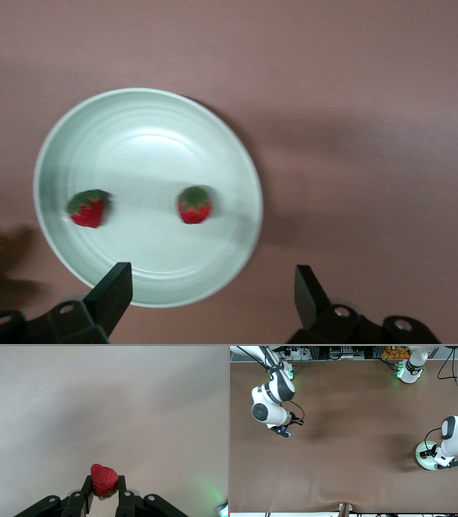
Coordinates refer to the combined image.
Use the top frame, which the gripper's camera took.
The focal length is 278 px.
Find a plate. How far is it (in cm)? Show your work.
Position in the image: (143, 143)
Edge pixels: (40, 152), (256, 241)
Size in pixels = sqrt((256 - 40)**2 + (241 - 152)**2) = 234 px
Actual size ~ 19.9 cm
Distance = focal length * actual size / size in pixels = 278 * 19.9 / 234 = 23.6 cm
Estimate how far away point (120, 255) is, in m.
0.27
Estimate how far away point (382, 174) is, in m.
0.25
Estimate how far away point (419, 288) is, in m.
0.27
